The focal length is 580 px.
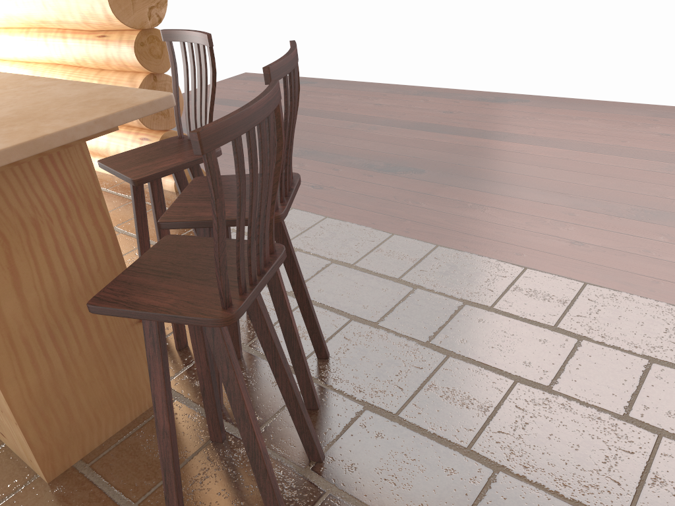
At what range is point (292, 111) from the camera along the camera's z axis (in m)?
1.84

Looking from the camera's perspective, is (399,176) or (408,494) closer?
(408,494)

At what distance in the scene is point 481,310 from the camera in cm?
274

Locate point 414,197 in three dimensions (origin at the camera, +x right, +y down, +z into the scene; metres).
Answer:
(0.52, -0.37, 3.93)

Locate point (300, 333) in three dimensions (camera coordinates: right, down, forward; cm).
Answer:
(-17, 38, 273)

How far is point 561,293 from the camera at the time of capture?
2.80 m

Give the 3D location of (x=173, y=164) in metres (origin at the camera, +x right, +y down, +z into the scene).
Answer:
(-0.67, -0.36, 2.40)

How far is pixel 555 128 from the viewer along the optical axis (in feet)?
15.8

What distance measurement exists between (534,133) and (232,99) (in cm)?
359

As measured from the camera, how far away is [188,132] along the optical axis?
2.67 metres

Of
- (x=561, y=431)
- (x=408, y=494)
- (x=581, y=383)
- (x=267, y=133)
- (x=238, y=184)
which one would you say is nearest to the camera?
(x=238, y=184)

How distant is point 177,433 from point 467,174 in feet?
9.09

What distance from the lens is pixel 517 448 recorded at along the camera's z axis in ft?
6.66

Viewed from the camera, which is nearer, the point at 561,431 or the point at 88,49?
the point at 561,431

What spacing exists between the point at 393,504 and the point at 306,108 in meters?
4.88

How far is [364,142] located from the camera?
5000mm

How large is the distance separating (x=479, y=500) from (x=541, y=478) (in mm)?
225

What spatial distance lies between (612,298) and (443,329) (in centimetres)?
82

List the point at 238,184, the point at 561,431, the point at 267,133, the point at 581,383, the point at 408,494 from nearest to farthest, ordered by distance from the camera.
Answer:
the point at 238,184, the point at 267,133, the point at 408,494, the point at 561,431, the point at 581,383

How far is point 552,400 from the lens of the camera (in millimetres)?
2204

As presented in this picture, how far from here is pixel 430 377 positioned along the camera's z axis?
239 cm

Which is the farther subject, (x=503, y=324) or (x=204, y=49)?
(x=503, y=324)

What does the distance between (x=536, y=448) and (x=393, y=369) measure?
2.14 ft
